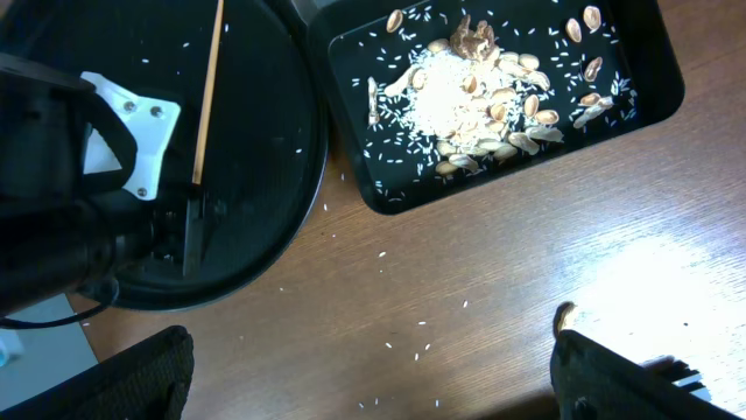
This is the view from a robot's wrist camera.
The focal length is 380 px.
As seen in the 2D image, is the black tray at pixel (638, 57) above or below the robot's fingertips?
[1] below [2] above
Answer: 2
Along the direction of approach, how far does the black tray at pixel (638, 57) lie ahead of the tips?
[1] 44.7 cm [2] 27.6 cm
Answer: 2
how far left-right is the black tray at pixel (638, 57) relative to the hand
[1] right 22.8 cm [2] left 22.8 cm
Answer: 1
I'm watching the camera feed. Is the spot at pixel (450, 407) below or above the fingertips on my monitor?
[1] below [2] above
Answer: 1
